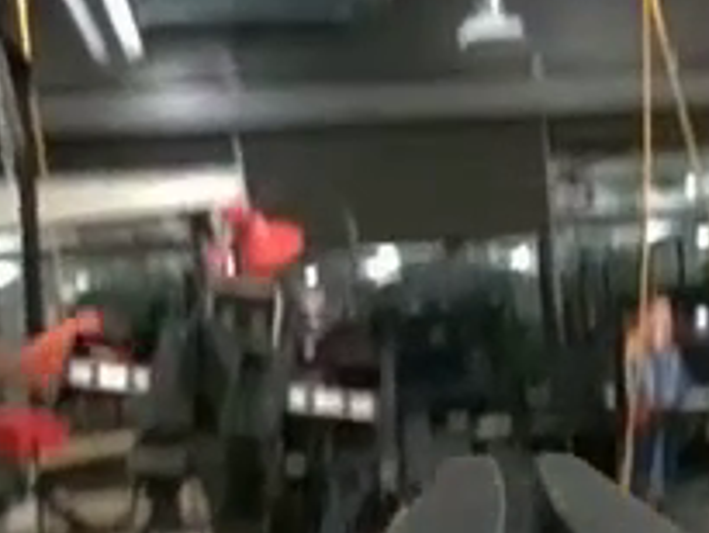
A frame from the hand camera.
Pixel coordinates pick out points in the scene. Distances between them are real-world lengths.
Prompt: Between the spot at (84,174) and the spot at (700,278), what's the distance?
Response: A straight line from the spot at (84,174) to the spot at (700,278) would be 2.77 meters long.

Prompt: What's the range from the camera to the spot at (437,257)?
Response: In this image, the depth of the spot at (437,257) is roughly 5.05 meters.

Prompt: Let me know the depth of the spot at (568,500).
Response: The camera is separated from the spot at (568,500) by 0.09 meters.

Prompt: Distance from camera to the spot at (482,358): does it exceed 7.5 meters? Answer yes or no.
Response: No

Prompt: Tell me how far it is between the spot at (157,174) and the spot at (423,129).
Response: The distance separating the spot at (157,174) and the spot at (423,129) is roughly 1.19 meters.

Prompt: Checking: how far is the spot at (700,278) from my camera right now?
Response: From where the picture was taken, the spot at (700,278) is about 5.09 meters away.

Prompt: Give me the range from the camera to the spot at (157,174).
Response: As far as I can tell, the spot at (157,174) is 5.02 meters from the camera.

